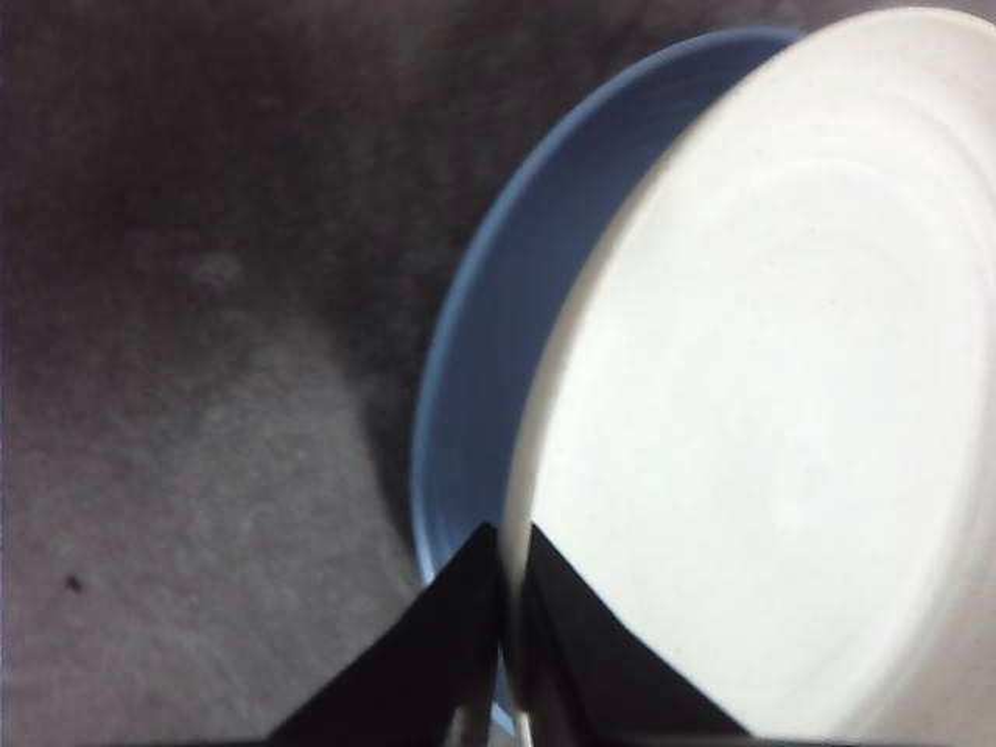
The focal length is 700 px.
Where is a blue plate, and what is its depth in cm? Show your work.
Location: (551, 213)
Endpoints: (412, 501), (696, 37)
Size in the image = sqrt((696 - 412)^2 + (501 - 37)^2) = 544 px
Physical size: about 14.3 cm
Depth = focal length * physical size / size in the image = 700 * 14.3 / 544 = 18.4 cm
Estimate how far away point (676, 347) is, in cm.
12.6
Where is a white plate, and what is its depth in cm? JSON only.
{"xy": [755, 436], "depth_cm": 14.5}
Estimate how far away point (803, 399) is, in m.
0.15
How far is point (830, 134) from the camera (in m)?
0.13
